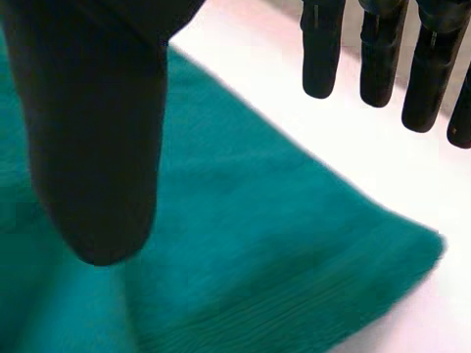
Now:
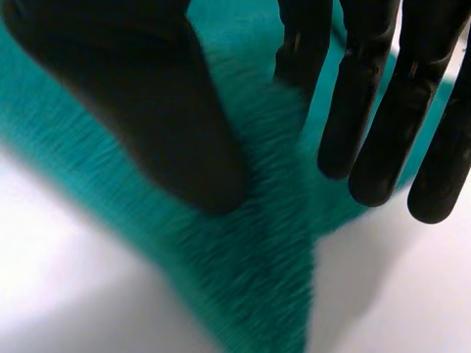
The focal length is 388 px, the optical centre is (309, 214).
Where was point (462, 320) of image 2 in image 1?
[406, 333]
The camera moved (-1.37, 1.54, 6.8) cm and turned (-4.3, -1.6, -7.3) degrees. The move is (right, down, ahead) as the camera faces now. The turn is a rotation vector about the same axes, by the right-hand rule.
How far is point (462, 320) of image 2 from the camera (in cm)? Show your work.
In image 1: (406, 333)
Lens distortion: small
With the camera's turn undone = (406, 333) rotated by (4.3, 1.6, 7.3) degrees = (401, 314)
Parallax in x = 401 - 462 = -61 px
Pixels from centre = 401 - 309 = 92 px
Depth = (focal length * move right - pixels from centre * move ahead) / parallax = (388 * (-1.37) - 92 * 6.8) / (-61) = (-531.56 - 625.6) / (-61) = -1157.16 / (-61) = 19.0 cm
